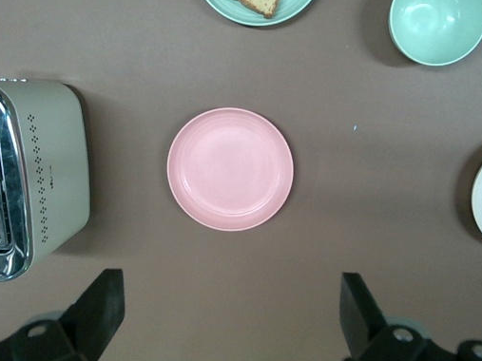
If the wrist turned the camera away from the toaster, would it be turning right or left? right
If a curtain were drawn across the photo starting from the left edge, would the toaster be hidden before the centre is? yes
